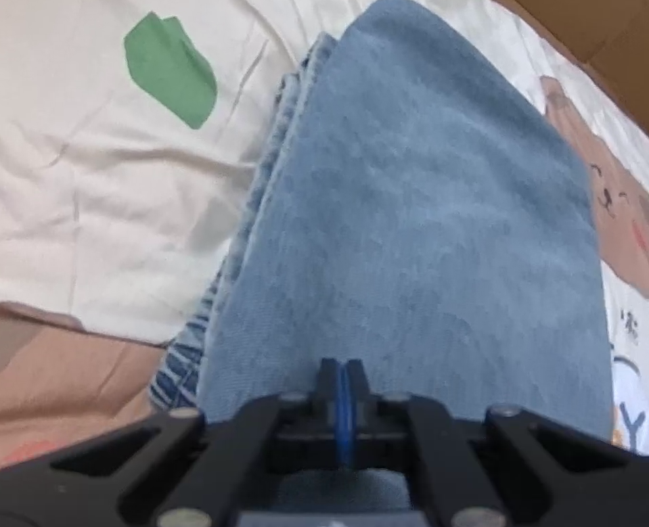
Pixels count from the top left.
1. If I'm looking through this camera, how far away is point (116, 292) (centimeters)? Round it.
about 20 cm
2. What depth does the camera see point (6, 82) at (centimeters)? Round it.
about 21 cm
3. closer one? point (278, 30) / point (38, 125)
point (38, 125)
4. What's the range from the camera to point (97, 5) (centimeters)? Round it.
about 25 cm
